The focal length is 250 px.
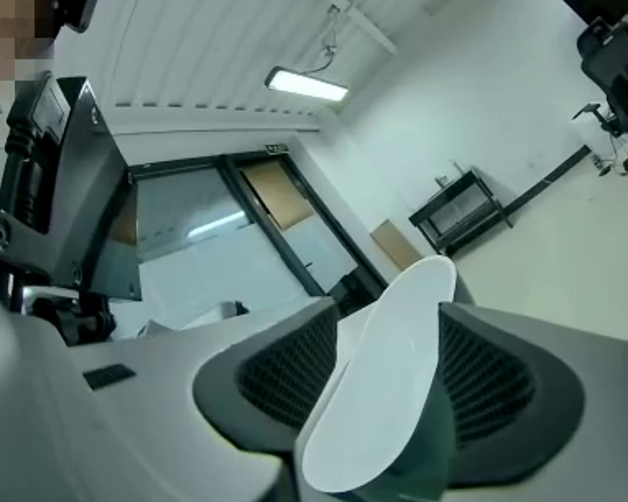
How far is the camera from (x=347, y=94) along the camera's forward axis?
3.147 m

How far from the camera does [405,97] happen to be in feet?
8.816

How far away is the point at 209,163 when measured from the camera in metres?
2.630

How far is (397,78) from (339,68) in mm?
802

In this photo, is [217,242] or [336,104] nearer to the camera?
[217,242]

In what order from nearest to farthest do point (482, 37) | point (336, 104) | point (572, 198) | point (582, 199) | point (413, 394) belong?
point (413, 394), point (582, 199), point (572, 198), point (482, 37), point (336, 104)

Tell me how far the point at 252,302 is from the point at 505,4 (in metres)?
4.289

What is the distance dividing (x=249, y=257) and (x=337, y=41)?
96.44 inches

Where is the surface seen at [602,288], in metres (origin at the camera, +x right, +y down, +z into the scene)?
(1.406, 0.323, 0.764)

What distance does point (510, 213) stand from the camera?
2.478 m

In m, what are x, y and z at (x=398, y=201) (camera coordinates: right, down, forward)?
(1.124, -0.642, 3.181)

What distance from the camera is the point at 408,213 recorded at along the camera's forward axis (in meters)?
3.161

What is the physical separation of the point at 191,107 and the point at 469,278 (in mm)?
3181

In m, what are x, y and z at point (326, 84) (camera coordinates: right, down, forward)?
(0.040, -1.632, 2.151)

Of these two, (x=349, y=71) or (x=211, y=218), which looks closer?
(x=211, y=218)

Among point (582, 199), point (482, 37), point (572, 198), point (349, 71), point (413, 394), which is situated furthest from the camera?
point (349, 71)

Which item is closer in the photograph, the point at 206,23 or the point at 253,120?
the point at 206,23

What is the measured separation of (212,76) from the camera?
6.182 ft

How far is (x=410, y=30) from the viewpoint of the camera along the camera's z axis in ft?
7.311

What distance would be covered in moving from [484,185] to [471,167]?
33.4cm

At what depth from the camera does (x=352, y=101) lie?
316.4cm

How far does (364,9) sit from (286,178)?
2.193 meters

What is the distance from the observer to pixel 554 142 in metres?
1.794
